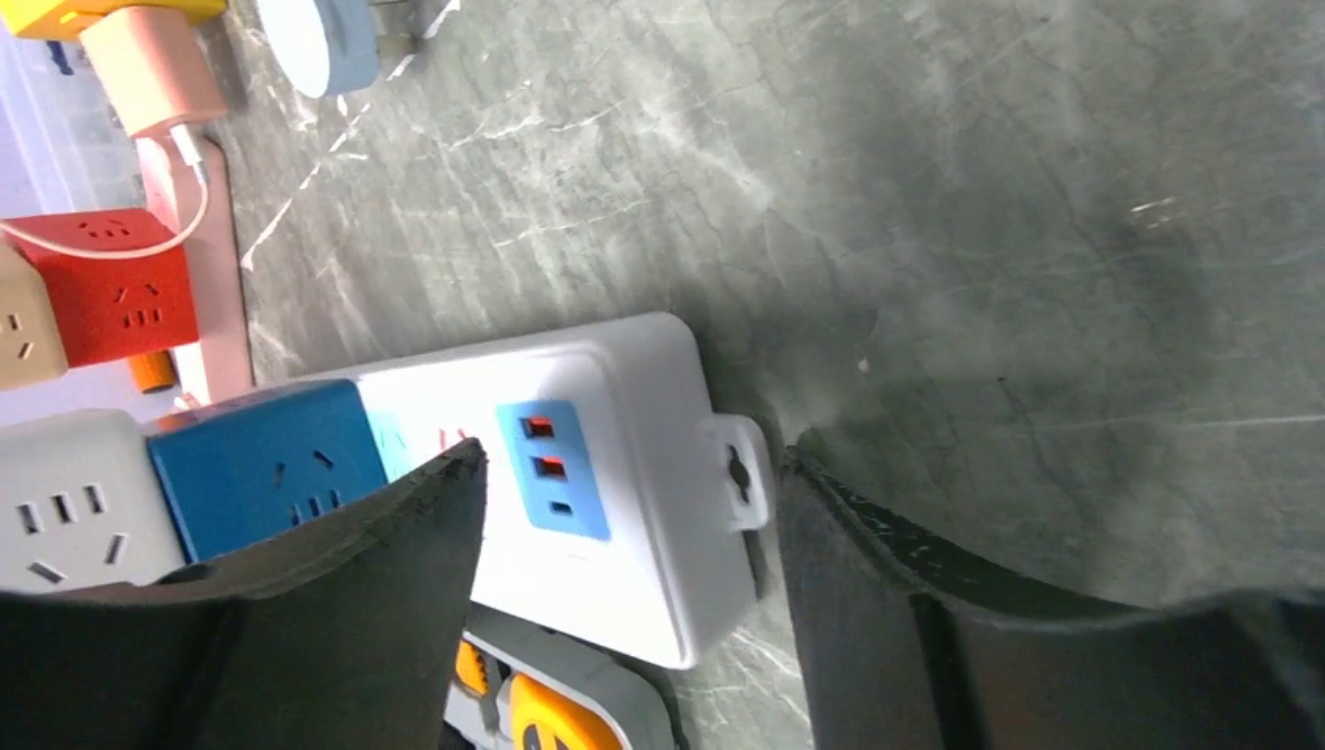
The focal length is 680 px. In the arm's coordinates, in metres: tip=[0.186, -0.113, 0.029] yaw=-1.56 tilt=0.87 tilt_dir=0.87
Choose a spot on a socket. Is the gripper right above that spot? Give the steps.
Socket: pixel (85, 530)
Where the gripper would land: (633, 458)
Error right in the picture: about -0.113 m
Error up in the picture: about -0.030 m
Picture right, in the arm's axes = (cos(yaw), sin(yaw)) = (cos(-1.56), sin(-1.56)) = (0.011, -1.000)
Picture up, in the arm's axes = (-sin(yaw), cos(yaw)) = (1.000, 0.011)
Move = error right * picture right + error up * picture up = -0.113 * (0.011, -1.000) + (-0.030) * (1.000, 0.011) = (-0.031, 0.113) m
New position = tip + move = (0.186, -0.113) + (-0.031, 0.113) = (0.155, 0.000) m
Distance to move = sqrt((-0.031)^2 + 0.113^2) = 0.117 m
Lined up (within 0.02 m)? 0.117 >= 0.02, so no
